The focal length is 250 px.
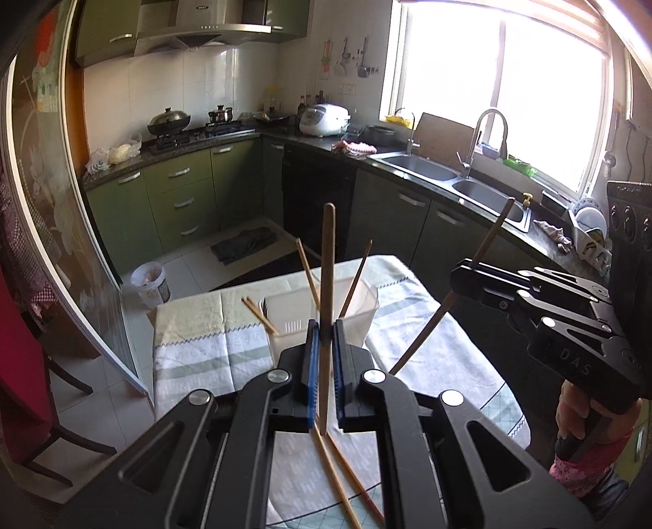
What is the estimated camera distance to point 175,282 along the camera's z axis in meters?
1.46

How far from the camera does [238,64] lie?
1.51 meters

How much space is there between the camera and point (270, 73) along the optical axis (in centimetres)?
175.9

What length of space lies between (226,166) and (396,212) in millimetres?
1184

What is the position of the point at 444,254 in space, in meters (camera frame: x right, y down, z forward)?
(0.497, -0.052, 0.956)

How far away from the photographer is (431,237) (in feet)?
3.20

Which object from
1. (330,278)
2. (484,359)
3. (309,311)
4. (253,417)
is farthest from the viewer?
(484,359)

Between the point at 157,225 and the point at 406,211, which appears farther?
the point at 157,225

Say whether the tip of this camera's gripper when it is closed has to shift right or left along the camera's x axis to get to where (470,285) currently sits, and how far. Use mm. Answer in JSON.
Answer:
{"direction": "right", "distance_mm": 87}

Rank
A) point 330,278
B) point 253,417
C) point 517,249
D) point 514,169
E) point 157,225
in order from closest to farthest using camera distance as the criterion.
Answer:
point 253,417
point 330,278
point 517,249
point 514,169
point 157,225

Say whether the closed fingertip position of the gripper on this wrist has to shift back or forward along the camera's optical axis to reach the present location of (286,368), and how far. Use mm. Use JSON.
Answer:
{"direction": "back", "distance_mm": 40}

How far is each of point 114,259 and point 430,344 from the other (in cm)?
182.7

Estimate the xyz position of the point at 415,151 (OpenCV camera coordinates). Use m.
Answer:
(0.539, -0.681, 1.305)

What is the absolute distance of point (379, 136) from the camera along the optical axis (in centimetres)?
137.4

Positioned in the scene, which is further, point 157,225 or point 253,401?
point 157,225

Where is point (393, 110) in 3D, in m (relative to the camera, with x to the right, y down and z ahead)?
(0.475, -1.075, 1.433)

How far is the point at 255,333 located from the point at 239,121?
2.01 meters

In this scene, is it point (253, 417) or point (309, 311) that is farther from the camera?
point (309, 311)

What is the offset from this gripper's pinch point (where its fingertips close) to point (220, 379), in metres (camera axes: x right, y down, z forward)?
(-0.171, 0.151, 0.230)

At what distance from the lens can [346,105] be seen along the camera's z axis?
1577 mm

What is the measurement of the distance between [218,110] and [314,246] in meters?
1.25

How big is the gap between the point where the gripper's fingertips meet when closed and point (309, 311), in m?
0.21

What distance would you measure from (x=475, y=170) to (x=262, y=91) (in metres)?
1.89

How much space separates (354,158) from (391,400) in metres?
1.17

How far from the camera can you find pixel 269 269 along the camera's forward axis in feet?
5.32

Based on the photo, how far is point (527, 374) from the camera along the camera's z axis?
781mm

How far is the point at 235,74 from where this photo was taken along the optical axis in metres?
1.56
